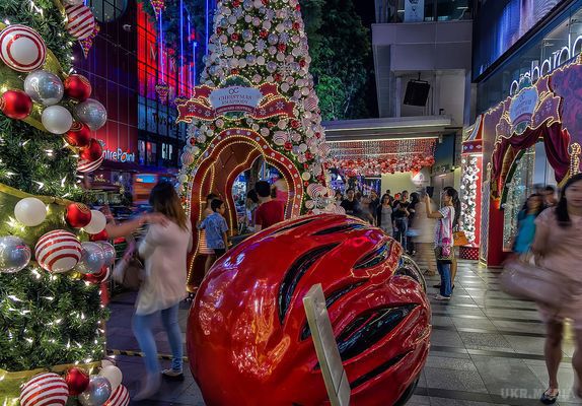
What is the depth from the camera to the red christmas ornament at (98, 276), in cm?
232.0
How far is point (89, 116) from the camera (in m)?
2.305
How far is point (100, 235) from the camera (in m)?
2.387
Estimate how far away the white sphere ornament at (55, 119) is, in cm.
207.2
